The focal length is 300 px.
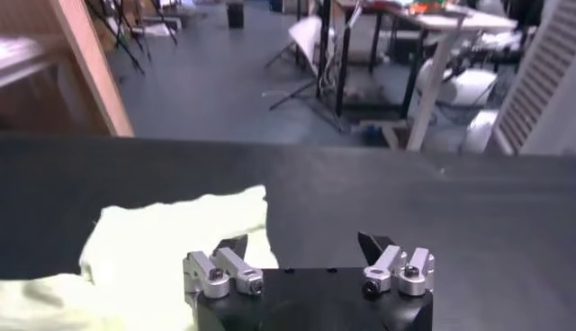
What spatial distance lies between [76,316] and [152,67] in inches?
130.06

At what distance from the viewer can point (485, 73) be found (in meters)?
2.183

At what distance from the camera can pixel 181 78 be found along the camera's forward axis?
282.5 centimetres

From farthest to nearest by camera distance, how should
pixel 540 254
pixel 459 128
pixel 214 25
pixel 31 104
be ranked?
pixel 214 25 > pixel 459 128 > pixel 31 104 > pixel 540 254

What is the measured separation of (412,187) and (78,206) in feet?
1.219

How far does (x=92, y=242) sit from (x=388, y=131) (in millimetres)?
1919

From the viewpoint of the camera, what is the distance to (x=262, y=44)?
3798 millimetres

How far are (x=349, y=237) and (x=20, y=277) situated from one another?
28.9cm

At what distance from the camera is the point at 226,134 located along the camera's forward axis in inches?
78.45

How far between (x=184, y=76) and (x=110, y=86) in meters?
1.870

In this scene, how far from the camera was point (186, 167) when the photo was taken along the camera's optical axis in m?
0.370

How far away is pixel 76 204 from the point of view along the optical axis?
31.6cm

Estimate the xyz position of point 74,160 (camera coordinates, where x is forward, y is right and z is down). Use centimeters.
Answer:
(37.9, -27.8, -1.2)

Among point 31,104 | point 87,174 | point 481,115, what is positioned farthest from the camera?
point 481,115

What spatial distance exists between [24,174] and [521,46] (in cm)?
143.2

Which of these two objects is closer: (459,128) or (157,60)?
(459,128)

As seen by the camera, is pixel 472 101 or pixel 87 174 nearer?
pixel 87 174

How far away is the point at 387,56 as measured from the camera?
339.8 centimetres

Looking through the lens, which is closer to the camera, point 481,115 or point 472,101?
point 481,115

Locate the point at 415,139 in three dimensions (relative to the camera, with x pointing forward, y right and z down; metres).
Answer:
(1.550, 0.661, -0.159)

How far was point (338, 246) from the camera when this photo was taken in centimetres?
27.8

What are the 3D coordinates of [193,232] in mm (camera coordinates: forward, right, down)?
(282, -91, 59)

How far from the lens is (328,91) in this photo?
2293 millimetres
